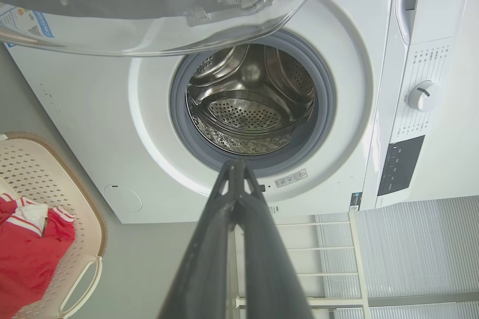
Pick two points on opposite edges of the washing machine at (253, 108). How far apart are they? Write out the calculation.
Real size ≈ 82.4 cm
Opposite edges: (52, 120), (440, 98)
Apparent size = √((440 − 52)² + (120 − 98)²) = 389 px
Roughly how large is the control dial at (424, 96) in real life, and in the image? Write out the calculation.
Real size ≈ 5.6 cm
Opposite edges: (418, 110), (431, 82)
Apparent size = √((431 − 418)² + (110 − 82)²) = 31 px
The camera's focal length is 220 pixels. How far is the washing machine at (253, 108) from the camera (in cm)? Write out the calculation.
Distance = focal length × real size / apparent size = 220 × 82.4 / 389 = 46.6 cm
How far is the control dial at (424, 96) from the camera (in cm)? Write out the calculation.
Distance = focal length × real size / apparent size = 220 × 5.6 / 31 = 39.7 cm
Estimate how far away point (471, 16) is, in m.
0.35
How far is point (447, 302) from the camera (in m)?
1.55
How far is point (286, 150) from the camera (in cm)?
54.0
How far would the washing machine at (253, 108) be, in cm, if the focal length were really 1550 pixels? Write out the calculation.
Distance = focal length × real size / apparent size = 1550 × 82.4 / 389 = 328.3 cm
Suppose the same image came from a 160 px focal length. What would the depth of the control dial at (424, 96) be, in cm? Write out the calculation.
Distance = focal length × real size / apparent size = 160 × 5.6 / 31 = 28.9 cm
